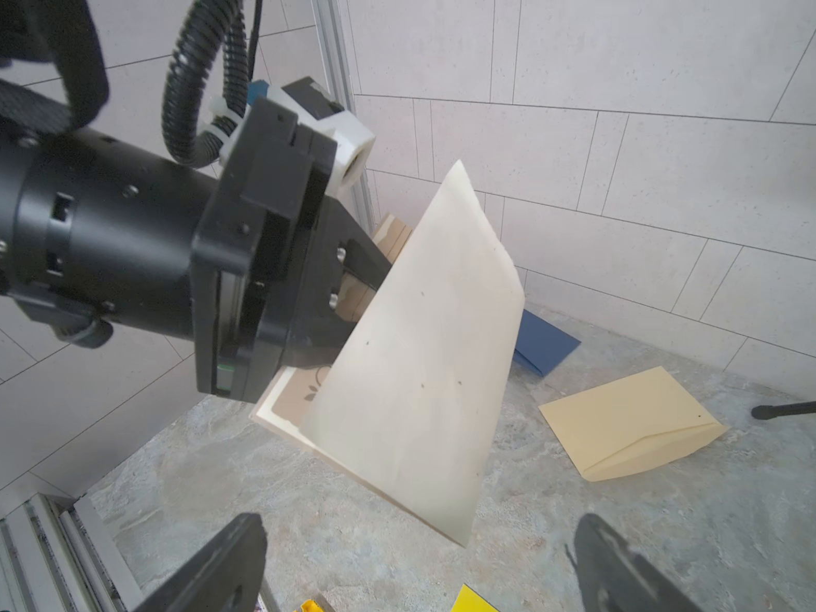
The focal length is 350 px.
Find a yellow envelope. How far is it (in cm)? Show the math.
Pixel: (631, 424)
Edge pixels: (620, 379), (650, 468)
Apparent size = √((650 - 620)² + (468 - 379)²) = 94 px
True size ≈ 13.1 cm
Depth = focal length · true size / apparent size = 350 · 13.1 / 94 = 48.8 cm
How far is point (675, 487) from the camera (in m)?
0.45
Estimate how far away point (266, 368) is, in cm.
13.8
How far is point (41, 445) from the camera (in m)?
0.51
